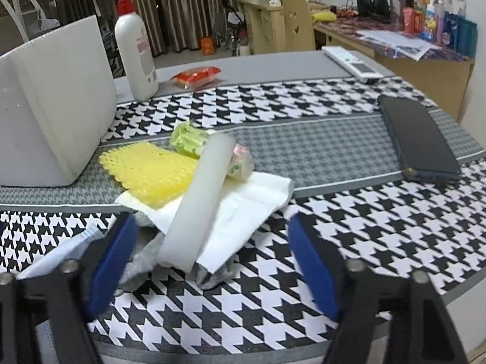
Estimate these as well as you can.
**What gripper opening do I need for the white foam stick?**
About 0.9 inches.

**Can you tell how far the white foam stick is from the camera?**
The white foam stick sits about 5.8 inches away.

**What's the depth of the green packet in this frame?**
About 8.5 inches.

**Find the distance between the white cloth seen at (246, 205) and the camera.**
Depth: 6.9 inches.

